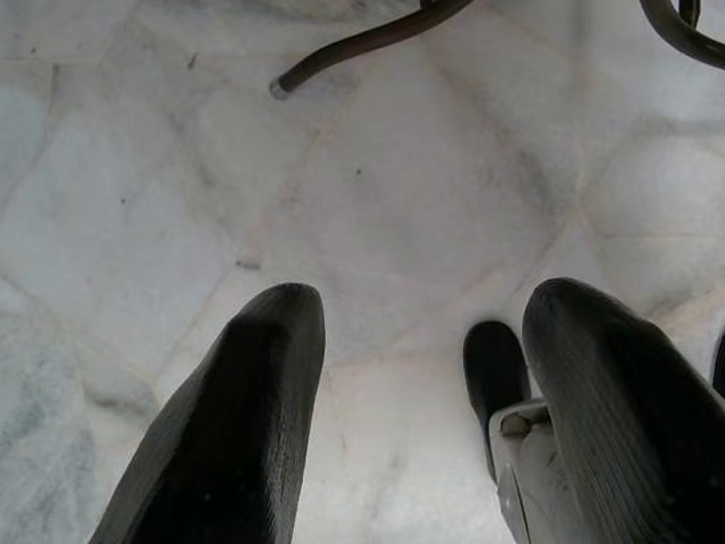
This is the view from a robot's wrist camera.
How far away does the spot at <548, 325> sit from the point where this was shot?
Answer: approx. 3.6 in
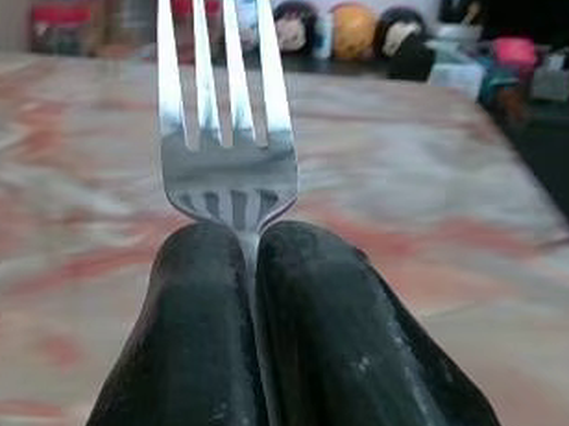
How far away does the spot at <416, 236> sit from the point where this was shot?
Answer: approx. 17.7 in
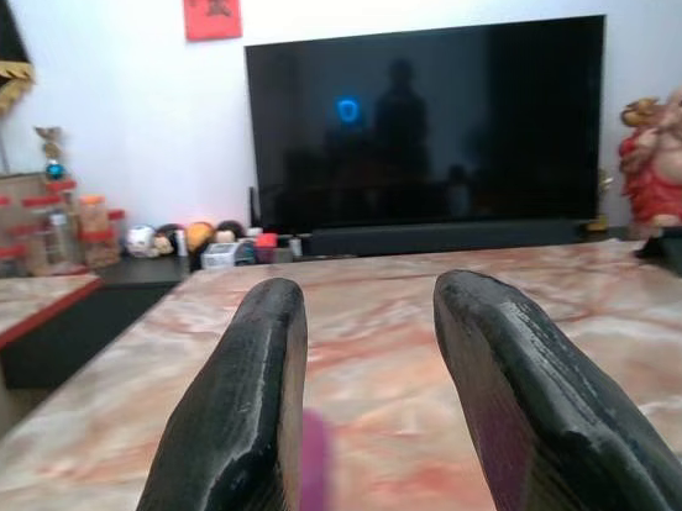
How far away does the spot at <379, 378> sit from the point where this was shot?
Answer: approx. 18.4 in
